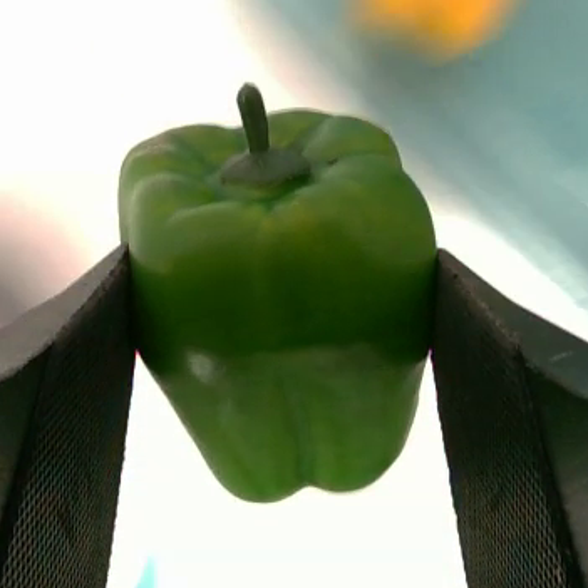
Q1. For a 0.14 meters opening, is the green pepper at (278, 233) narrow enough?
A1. yes

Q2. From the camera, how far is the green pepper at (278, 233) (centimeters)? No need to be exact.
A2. Depth: 12 centimeters.

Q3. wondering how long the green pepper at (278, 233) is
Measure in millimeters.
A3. Maybe 85 millimeters.

